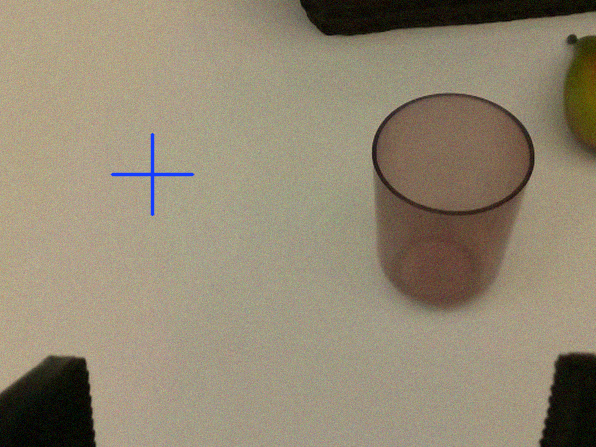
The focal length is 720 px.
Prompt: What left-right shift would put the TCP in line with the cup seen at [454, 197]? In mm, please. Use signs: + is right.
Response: 71

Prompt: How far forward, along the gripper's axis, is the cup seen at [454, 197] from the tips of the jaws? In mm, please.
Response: 211

